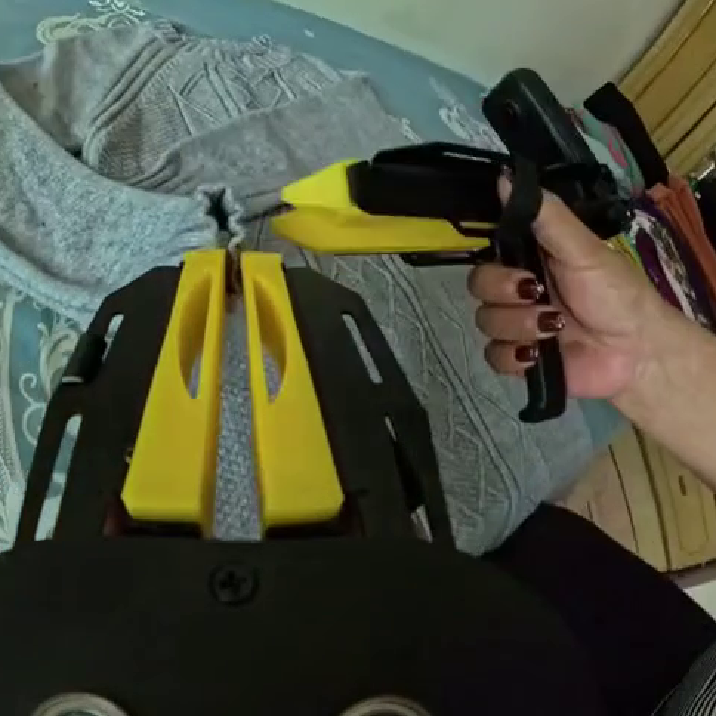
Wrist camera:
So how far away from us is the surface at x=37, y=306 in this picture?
I'd estimate 33.8 centimeters.

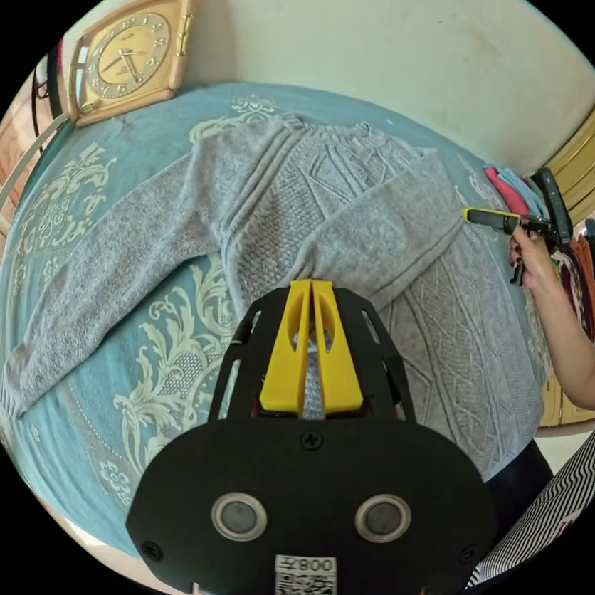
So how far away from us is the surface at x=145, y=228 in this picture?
I'd estimate 26.8 centimeters.

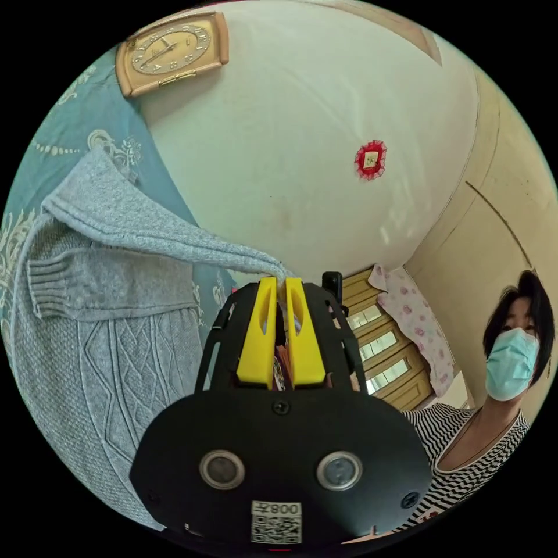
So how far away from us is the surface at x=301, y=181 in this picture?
I'd estimate 113.5 centimeters.

